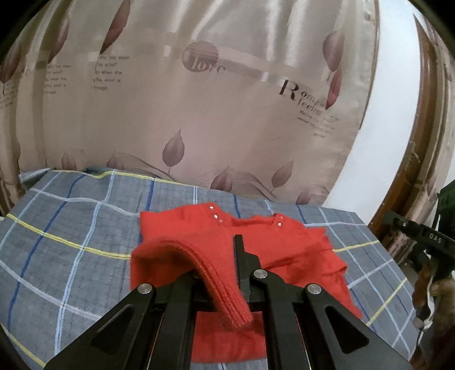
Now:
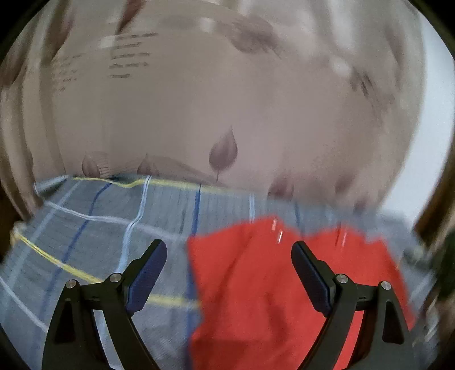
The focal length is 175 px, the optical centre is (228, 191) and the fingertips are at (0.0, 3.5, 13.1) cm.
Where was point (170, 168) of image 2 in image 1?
[132, 163]
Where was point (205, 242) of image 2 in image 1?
[155, 217]
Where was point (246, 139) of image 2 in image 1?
[191, 141]
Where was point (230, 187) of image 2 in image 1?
[179, 180]
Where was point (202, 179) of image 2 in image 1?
[156, 173]
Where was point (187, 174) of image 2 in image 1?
[145, 169]
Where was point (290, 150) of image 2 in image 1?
[227, 149]
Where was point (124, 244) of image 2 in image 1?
[94, 218]
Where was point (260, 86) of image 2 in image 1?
[204, 98]
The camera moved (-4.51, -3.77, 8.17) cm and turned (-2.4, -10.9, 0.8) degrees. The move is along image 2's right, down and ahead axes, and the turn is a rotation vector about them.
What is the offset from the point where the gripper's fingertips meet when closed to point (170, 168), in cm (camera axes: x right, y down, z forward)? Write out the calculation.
Same point in image 1: (132, 163)
Lens distortion: too large to triangulate
Estimated depth ≈ 33.4 cm
Right of the camera ≈ -11.4 cm
Down from the camera ≈ -4.7 cm
From the fingertips = (right, down, depth) - fingertips = (-11.4, -4.7, 33.4) - (0.0, 3.5, 13.1) = (-11.4, -8.2, 20.3) cm
Is that point where the fingertips would close? no
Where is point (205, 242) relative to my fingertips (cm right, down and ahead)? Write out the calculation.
Same point in image 1: (155, 217)
Lens distortion: small
Corrected for the turn = (155, 217) rotated by (2.4, 10.9, -0.8) degrees = (192, 209)
Shift in y = 209 - 242 = -33 px
Pixels from centre = 209 - 191 = 18 px
Depth = (focal length * move down - pixels from centre * move ahead) / shift = (175 * (-3.77) - 18 * 8.17) / (-33) = (-659.75 - 147.06) / (-33) = -806.81 / (-33) = 24.4 cm
Right of the camera ≈ -3.3 cm
Down from the camera ≈ 7.3 cm
From the fingertips = (right, down, depth) - fingertips = (-3.3, 7.3, 24.4) - (0.0, 3.5, 13.1) = (-3.3, 3.8, 11.3) cm
Is that point where the fingertips would close? no
